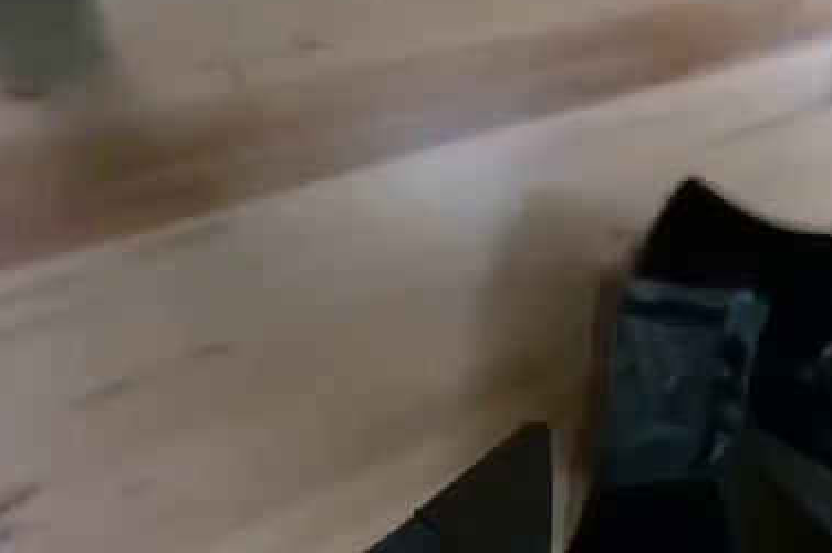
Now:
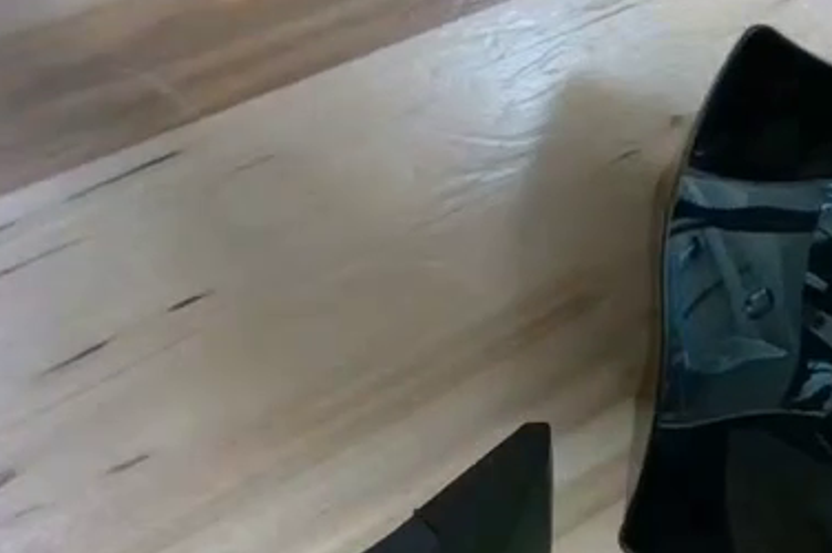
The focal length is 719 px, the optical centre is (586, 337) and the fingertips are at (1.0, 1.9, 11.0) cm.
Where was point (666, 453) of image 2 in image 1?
[602, 507]
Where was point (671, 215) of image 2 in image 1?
[618, 310]
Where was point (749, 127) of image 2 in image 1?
[675, 244]
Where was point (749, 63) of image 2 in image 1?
[679, 200]
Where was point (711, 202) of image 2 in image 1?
[643, 298]
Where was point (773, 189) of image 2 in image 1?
[694, 291]
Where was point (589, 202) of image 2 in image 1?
[542, 290]
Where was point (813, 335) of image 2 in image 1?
[718, 413]
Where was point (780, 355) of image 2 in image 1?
[691, 430]
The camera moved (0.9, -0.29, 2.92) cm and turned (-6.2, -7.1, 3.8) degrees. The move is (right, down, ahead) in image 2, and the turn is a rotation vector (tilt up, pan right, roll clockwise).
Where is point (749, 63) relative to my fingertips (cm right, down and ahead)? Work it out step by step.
Same point in image 1: (679, 200)
Lens distortion: small
Without the rotation = (679, 200) rotated by (6.2, 7.1, -3.8) degrees = (763, 104)
Shift in y = 104 - 63 = 41 px
Pixels from centre = 104 - 337 = -233 px
Depth = (focal length * move down - pixels from centre * move ahead) / shift = (719 * (-0.29) - (-233) * 2.92) / 41 = (-208.51 - (-680.36)) / 41 = 471.85 / 41 = 11.5 cm
Right of the camera = (x - centre x) * depth / focal length = (749 - 586) * 11.5 / 719 = 2.6 cm
Down from the camera = (y - centre y) * depth / focal length = (63 - 337) * 11.5 / 719 = -4.4 cm
From the fingertips = (right, down, depth) - fingertips = (2.6, -4.4, 11.5) - (1.0, 1.9, 11.0) = (1.6, -6.3, 0.5) cm
Between the fingers? no
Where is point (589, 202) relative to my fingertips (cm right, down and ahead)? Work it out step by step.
Same point in image 1: (542, 290)
Lens distortion: small
Without the rotation = (542, 290) rotated by (6.2, 7.1, -3.8) degrees = (626, 211)
Shift in x = 626 - 589 = 37 px
Pixels from centre = 626 - 586 = 40 px
Depth = (focal length * move right - pixels from centre * move ahead) / shift = (719 * 0.9 - 40 * 2.92) / 37 = (647.1 - 116.8) / 37 = 530.3 / 37 = 14.3 cm
Right of the camera = (x - centre x) * depth / focal length = (589 - 586) * 14.3 / 719 = 0.1 cm
Down from the camera = (y - centre y) * depth / focal length = (202 - 337) * 14.3 / 719 = -2.7 cm
From the fingertips = (right, down, depth) - fingertips = (0.1, -2.7, 14.3) - (1.0, 1.9, 11.0) = (-0.9, -4.6, 3.3) cm
Between the fingers? no
